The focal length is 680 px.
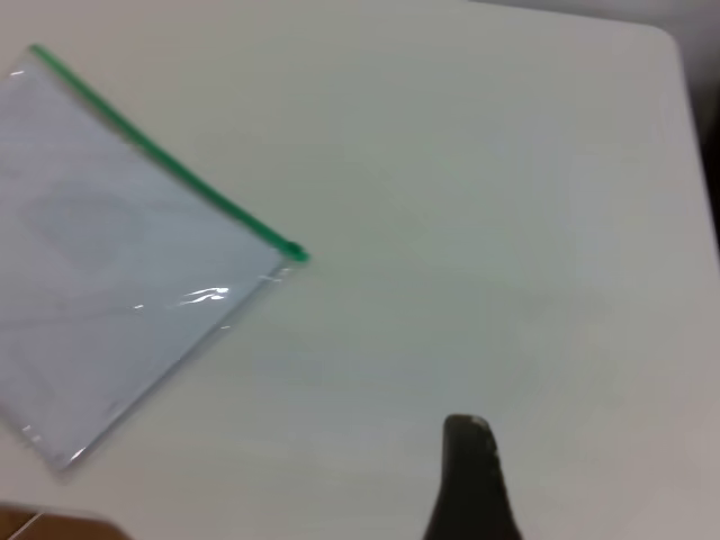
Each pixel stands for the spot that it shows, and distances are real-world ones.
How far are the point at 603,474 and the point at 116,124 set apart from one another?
49.3 centimetres

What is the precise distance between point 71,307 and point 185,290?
0.083 m

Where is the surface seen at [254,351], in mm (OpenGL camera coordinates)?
(-74, -57, -510)

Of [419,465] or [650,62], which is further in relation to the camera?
[650,62]

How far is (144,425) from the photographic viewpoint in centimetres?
47.5

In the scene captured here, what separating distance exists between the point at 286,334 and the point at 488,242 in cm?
18.9

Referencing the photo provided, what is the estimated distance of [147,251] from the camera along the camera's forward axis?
0.550m

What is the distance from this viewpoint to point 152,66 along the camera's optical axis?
2.169 ft

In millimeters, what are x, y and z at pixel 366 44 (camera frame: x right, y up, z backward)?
(12, 236, -699)

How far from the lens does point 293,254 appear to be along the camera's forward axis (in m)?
0.557

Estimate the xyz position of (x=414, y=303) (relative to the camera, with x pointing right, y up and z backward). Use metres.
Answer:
(0.048, -0.022, -0.541)

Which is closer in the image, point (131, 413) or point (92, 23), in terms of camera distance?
point (131, 413)

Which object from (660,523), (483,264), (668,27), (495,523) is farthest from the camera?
(668,27)

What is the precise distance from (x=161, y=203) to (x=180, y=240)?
0.042m

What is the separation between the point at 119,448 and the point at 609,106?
0.536 meters

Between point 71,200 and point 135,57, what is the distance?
17.8cm

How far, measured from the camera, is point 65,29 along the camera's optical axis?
68.1cm

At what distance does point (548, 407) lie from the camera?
19.74 inches

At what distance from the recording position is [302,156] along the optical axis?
61.4cm

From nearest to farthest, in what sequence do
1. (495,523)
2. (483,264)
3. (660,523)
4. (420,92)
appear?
(495,523) → (660,523) → (483,264) → (420,92)

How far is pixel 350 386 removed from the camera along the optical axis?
0.500 metres

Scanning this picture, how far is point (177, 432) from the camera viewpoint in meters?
0.474

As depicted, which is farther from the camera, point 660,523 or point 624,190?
point 624,190
